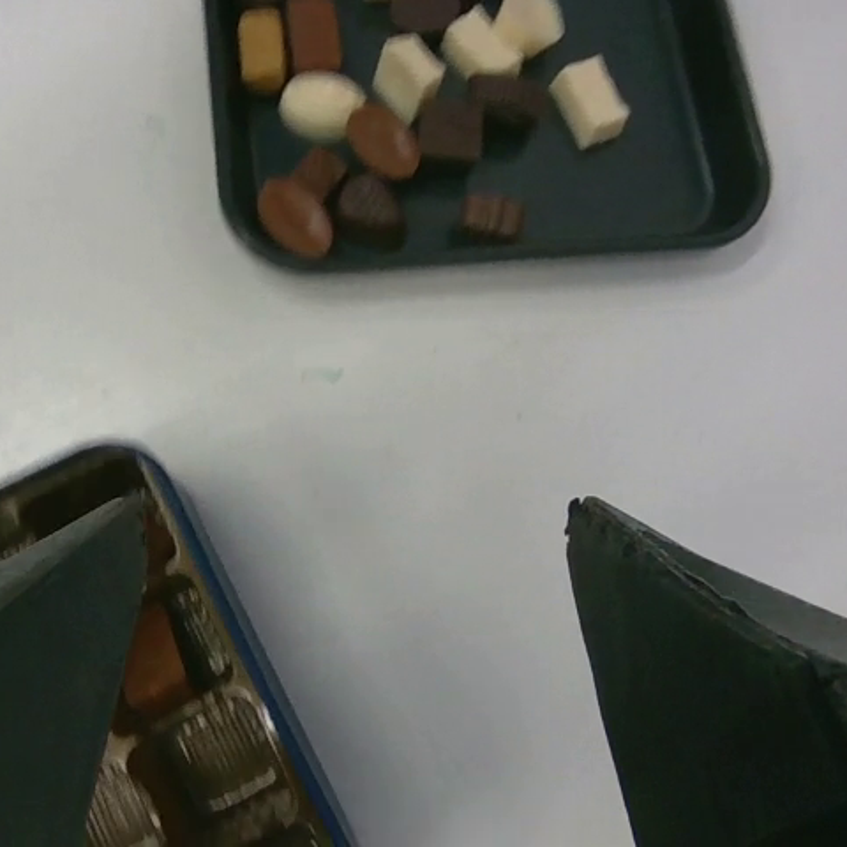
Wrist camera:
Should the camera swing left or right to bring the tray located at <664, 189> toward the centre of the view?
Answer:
Right.
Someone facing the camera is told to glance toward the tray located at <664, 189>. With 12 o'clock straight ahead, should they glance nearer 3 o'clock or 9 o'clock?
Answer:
9 o'clock.
